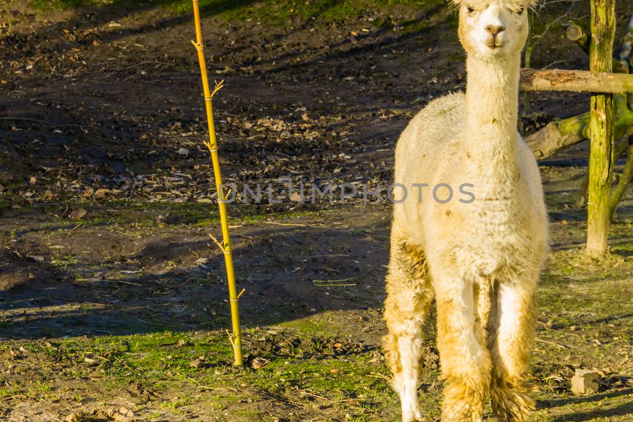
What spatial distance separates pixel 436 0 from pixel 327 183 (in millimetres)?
15384

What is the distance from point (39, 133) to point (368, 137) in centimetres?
491

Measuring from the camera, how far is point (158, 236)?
16683 millimetres

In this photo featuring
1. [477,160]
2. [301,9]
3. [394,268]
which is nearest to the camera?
[477,160]

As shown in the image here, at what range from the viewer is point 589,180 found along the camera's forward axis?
1729 cm

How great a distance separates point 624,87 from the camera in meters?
16.3

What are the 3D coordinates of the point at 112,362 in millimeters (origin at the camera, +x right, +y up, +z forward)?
(-1310, -973, 12063)

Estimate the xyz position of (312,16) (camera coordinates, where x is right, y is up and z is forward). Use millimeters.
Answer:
(-85, 3685, 35499)

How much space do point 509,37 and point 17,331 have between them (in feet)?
16.9

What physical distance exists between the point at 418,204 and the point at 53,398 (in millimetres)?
2395

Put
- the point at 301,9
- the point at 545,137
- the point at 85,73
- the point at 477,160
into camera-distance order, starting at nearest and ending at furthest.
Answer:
the point at 477,160 < the point at 545,137 < the point at 85,73 < the point at 301,9

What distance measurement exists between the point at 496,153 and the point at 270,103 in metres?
18.9

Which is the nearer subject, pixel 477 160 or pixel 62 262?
pixel 477 160

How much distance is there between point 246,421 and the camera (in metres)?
10.7

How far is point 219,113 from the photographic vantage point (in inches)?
1050

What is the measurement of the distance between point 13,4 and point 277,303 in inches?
808

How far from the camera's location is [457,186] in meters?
9.57

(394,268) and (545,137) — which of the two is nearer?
(394,268)

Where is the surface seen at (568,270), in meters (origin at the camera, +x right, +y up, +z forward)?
(2.24, -0.53, 16.71)

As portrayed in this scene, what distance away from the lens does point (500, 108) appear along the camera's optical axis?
9170 millimetres

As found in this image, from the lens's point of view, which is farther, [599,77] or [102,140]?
[102,140]

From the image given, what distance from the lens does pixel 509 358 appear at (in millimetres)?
9659

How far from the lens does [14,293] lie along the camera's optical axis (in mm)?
13925
